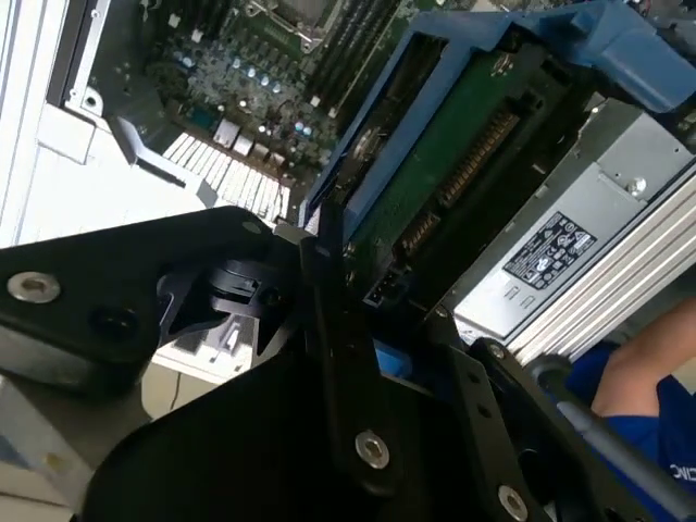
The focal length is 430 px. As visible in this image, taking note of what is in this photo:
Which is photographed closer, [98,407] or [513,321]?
[98,407]

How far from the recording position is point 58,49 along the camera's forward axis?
0.891 ft

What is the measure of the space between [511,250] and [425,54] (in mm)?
239

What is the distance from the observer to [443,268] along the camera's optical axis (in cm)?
11.3

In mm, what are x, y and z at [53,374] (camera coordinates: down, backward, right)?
(17, -63, -43)

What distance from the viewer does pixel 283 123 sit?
436 millimetres

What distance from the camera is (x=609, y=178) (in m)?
0.326

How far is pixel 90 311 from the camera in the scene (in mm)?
68

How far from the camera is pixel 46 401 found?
0.062 m

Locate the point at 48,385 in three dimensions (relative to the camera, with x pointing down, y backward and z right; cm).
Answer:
(1.9, -6.3, -4.4)

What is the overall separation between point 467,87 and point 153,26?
36.4 cm

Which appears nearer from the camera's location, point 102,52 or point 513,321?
point 102,52

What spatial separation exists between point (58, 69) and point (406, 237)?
28.3cm

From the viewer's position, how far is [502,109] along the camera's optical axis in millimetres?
98

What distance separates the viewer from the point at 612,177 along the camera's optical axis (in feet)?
1.069

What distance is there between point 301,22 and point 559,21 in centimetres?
35.2

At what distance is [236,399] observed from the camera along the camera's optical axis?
0.073 m

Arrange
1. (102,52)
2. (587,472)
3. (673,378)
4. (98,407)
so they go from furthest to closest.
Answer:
1. (673,378)
2. (102,52)
3. (587,472)
4. (98,407)

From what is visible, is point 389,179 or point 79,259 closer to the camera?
point 79,259

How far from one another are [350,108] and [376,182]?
1.052ft

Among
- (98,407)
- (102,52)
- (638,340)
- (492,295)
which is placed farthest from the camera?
(638,340)

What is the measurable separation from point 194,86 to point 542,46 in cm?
39.1

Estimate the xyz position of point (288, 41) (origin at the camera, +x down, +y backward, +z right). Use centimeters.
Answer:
(-20.1, -39.8, -5.3)
